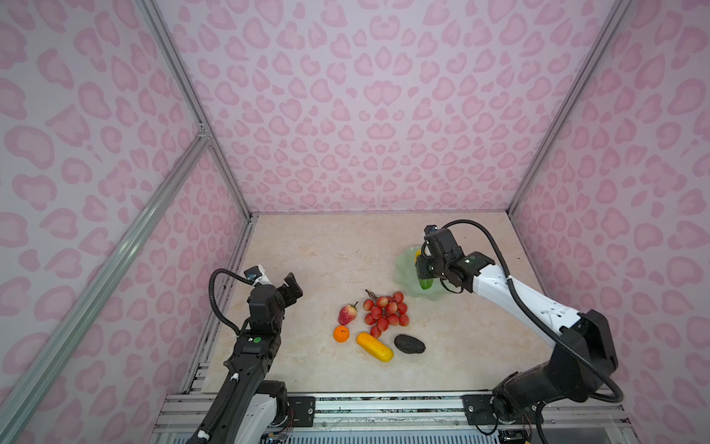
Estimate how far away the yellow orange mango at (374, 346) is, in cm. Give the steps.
True size ~ 12.5 cm
Edge pixels: (357, 334), (392, 358)
Apparent size = sqrt((392 - 357)**2 + (358 - 334)**2) = 42 px
Focal length ~ 280 px
Depth = focal length * true size / apparent size = 280 * 12.5 / 42 = 83.3 cm
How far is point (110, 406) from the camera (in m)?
0.620
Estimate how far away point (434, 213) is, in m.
1.238
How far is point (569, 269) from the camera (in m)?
0.949
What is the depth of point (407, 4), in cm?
72.8
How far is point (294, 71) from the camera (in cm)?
84.8
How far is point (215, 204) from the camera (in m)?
1.048
